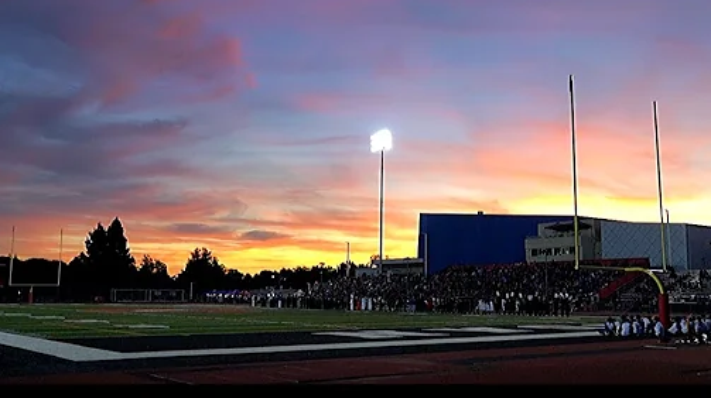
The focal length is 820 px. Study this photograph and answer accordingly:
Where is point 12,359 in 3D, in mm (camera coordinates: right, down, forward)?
(-5929, 2767, 14703)

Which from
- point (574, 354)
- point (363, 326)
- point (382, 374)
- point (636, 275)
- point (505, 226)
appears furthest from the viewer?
point (505, 226)

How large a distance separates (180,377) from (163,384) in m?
0.91

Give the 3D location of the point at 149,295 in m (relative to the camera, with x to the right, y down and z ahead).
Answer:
(-17.39, 8.16, 70.97)

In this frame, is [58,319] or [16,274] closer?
[58,319]

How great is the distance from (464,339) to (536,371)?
7351 millimetres

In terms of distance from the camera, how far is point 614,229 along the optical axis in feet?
186

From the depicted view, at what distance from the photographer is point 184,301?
7177 centimetres

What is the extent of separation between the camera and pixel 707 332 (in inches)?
727

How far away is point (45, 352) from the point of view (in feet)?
52.6

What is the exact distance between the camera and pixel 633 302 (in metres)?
39.7

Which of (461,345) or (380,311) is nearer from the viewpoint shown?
(461,345)

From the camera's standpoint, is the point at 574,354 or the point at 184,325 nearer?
the point at 574,354

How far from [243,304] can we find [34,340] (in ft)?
137

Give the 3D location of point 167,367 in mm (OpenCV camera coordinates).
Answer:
(-2962, 2666, 13303)

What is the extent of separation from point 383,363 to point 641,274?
32537 mm

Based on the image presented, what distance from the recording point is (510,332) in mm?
23036

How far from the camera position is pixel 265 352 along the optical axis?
16.2 m

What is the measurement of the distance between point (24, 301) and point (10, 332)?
41772mm

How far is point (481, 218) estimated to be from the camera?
245 feet

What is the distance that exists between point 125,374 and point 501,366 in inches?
234

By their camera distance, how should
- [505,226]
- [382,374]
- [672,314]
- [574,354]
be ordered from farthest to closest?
[505,226] → [672,314] → [574,354] → [382,374]

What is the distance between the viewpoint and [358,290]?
175ft
